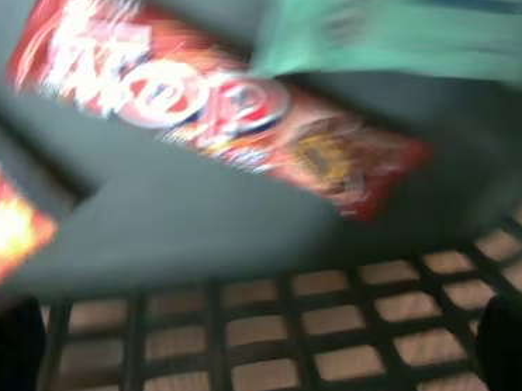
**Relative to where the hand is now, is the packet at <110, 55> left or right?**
Left.

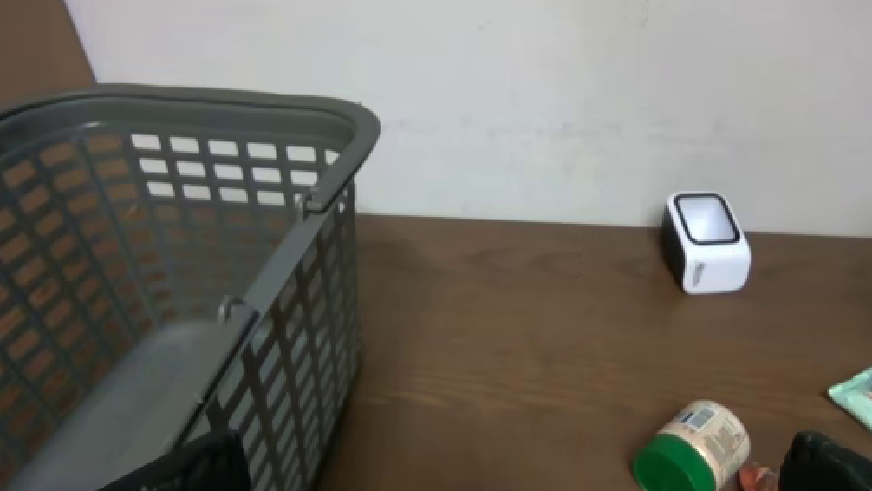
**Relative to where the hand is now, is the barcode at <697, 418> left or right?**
Right.

